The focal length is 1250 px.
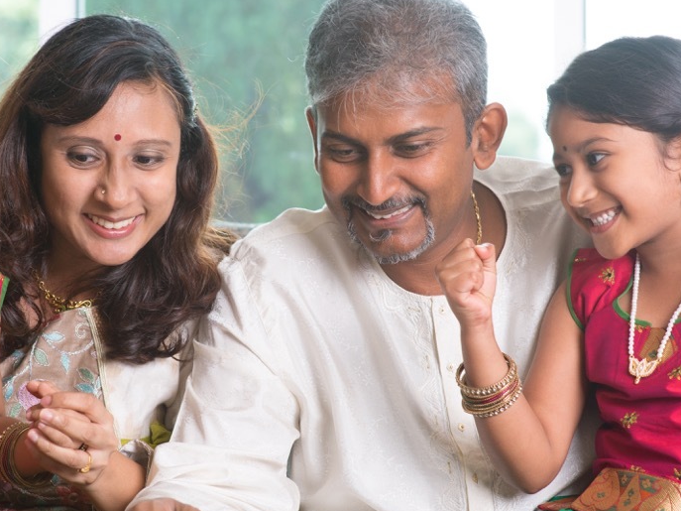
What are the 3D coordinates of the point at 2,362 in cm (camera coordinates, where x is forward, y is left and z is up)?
(207, 57, -18)

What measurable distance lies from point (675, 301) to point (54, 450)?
37.7 inches

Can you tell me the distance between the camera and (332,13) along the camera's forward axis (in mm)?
2079

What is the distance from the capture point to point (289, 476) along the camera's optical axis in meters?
2.11

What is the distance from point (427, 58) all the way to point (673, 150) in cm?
41

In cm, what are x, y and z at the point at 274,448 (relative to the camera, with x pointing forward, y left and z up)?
(198, 11, -31)

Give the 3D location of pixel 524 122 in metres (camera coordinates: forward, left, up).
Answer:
(4.68, -0.69, 0.49)

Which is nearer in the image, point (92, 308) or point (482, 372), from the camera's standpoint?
point (482, 372)

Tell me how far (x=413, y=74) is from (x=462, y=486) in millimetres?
655

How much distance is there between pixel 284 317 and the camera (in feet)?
6.90

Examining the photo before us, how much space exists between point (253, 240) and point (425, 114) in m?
0.42

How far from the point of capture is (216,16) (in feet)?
16.6

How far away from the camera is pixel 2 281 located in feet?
6.40

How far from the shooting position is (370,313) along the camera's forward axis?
2.09m

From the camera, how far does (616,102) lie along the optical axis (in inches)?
73.7

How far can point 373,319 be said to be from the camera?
208cm

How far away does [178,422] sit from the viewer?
1966 mm

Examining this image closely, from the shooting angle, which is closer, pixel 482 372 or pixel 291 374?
pixel 482 372

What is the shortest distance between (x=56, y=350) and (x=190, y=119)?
0.46 metres

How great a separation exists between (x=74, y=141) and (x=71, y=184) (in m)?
0.07
